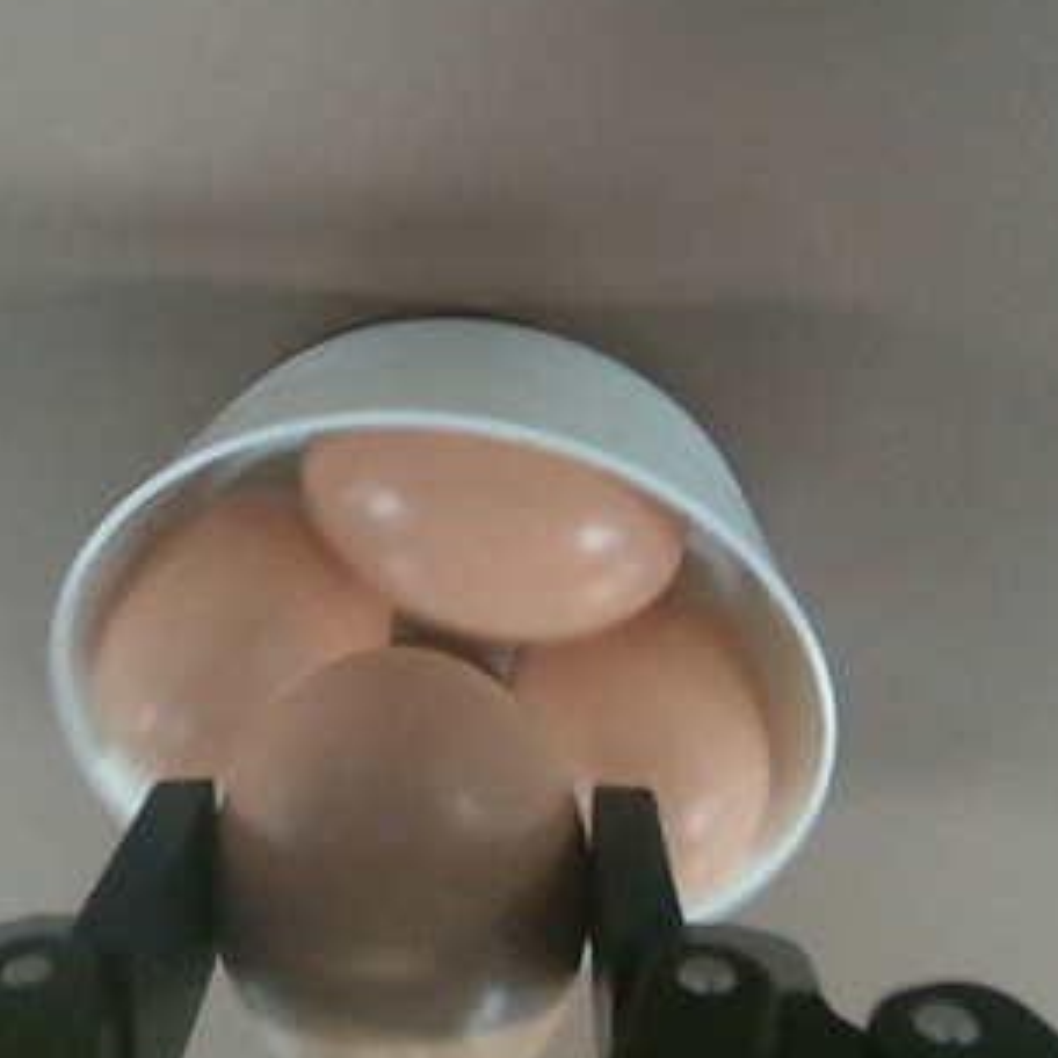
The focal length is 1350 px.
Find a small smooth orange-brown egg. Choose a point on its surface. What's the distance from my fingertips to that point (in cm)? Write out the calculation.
Where the fingertips would meet: at (410, 864), depth ≈ 16.4 cm
Small smooth orange-brown egg: at (401, 830), depth ≈ 14.2 cm
Forward = object depth − fingertip depth = 14.2 − 16.4 = -2.2 cm
Right of the fingertips ≈ 0.1 cm
Down from the fingertips ≈ -1.2 cm
Total distance = √(forward² + right² + down²) = √((-2.2)² + 0.1² + (-1.2)²) = 2.5 cm
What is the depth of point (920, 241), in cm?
20.0
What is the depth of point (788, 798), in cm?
20.3
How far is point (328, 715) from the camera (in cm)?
15.0
